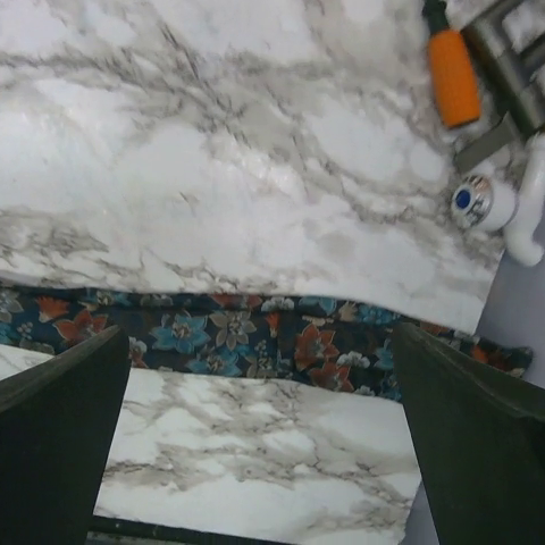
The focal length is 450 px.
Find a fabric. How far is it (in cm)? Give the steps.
Position in the image: (328, 343)
Endpoints: (213, 374), (223, 294)
Size in the image = √((223 - 213)² + (374 - 294)²) = 81 px
True size ≈ 6.0 cm
Depth = focal length · true size / size in the image = 450 · 6.0 / 81 = 33.3 cm
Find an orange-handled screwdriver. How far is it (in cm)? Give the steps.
Position in the image: (452, 73)
Endpoints: (429, 65), (469, 58)
Size in the image = √((469 - 429)² + (65 - 58)²) = 41 px
True size ≈ 2.6 cm
Depth = focal length · true size / size in the image = 450 · 2.6 / 41 = 28.5 cm
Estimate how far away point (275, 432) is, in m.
0.36
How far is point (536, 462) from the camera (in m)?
0.07
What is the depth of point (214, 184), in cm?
31.5
